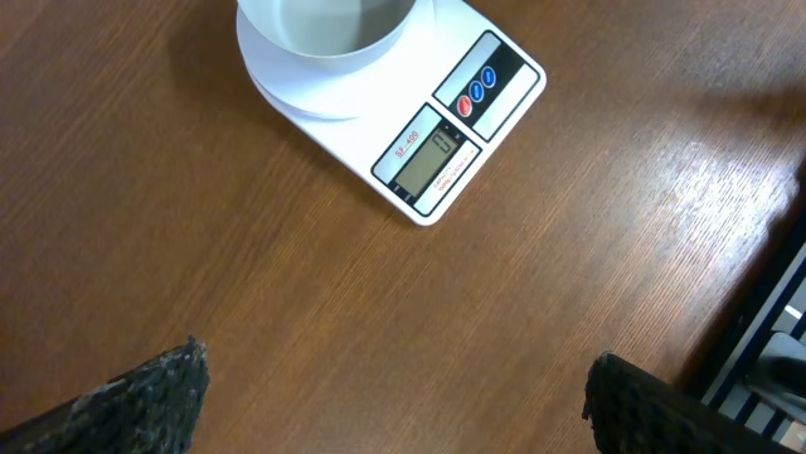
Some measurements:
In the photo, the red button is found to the right of the gripper.
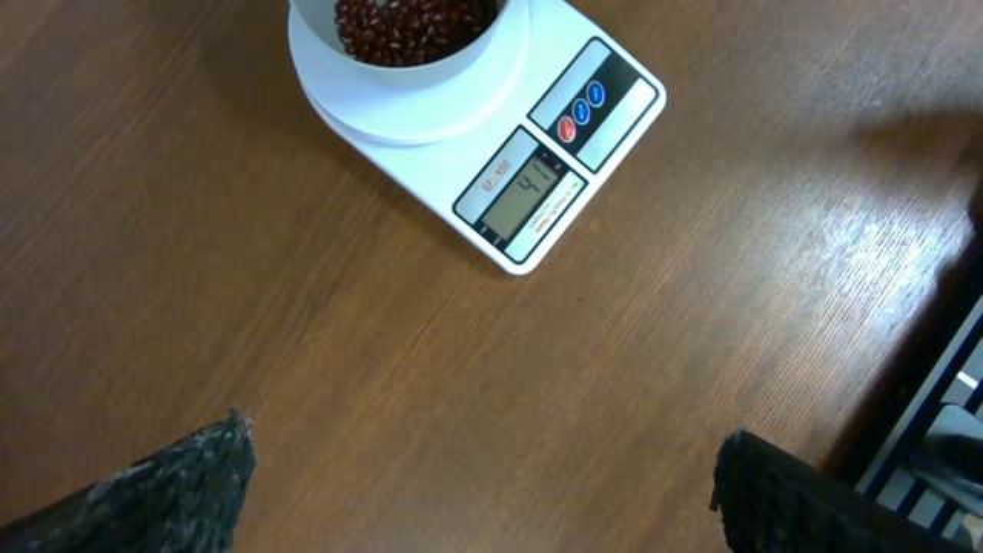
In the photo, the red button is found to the right of the gripper.
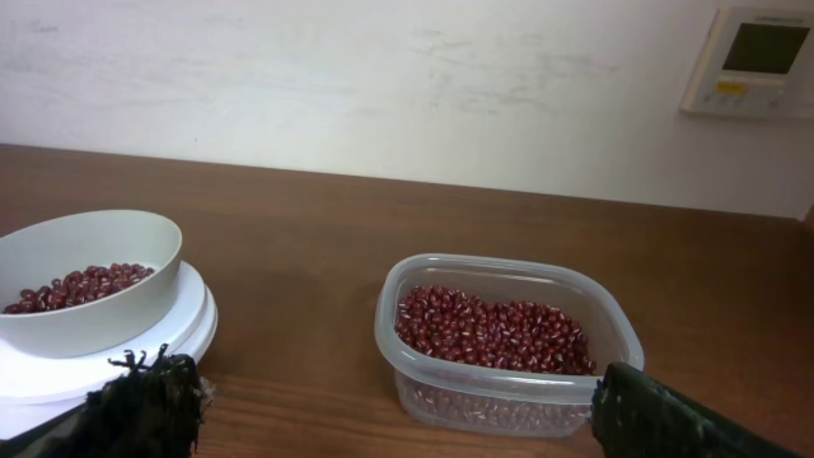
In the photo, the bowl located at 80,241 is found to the left of the gripper.
